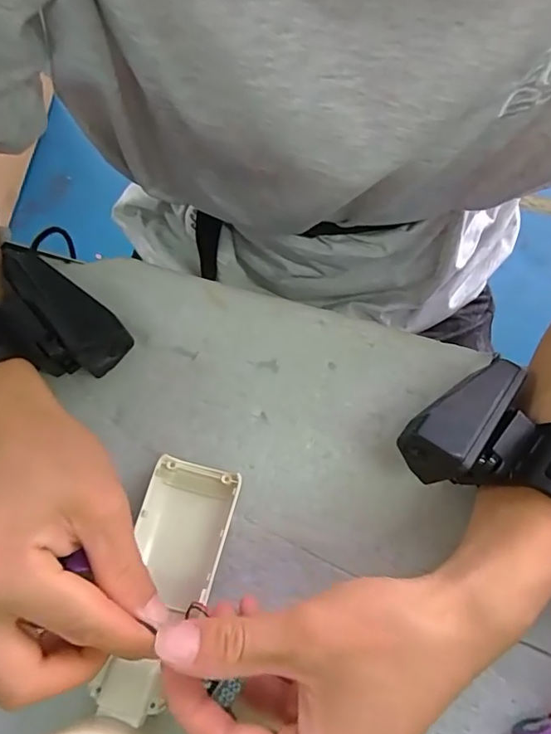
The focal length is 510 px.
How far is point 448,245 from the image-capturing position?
1.361 feet

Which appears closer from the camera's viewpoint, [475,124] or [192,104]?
[475,124]

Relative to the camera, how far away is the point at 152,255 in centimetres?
50.3

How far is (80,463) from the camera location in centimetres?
20.4

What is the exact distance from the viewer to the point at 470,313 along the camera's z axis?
1.605ft

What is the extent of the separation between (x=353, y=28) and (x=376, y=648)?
0.778 ft

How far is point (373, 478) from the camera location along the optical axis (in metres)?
0.260

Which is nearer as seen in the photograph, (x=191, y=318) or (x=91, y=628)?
(x=91, y=628)

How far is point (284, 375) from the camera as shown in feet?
0.907

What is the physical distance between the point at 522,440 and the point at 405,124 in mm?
150

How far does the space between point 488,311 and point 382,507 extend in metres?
0.316

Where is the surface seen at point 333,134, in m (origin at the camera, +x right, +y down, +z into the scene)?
(0.028, -0.108, 0.239)

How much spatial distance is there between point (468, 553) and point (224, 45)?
228mm

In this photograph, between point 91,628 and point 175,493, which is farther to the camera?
point 175,493

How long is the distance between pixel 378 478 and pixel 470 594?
0.283ft

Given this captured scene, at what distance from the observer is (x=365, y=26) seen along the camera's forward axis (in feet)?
0.676

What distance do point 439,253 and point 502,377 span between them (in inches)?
8.75

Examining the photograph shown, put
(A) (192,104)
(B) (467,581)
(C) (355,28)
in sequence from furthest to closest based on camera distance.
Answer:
(A) (192,104) > (C) (355,28) > (B) (467,581)

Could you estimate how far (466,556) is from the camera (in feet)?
0.639

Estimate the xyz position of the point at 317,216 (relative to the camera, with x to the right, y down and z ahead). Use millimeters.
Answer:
(27, -90, 309)

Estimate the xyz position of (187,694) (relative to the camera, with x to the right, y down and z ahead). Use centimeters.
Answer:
(-3.3, 12.5, 19.1)

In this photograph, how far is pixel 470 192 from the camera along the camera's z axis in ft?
1.085

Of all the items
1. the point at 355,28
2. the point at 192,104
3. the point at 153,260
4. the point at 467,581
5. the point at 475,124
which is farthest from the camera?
the point at 153,260
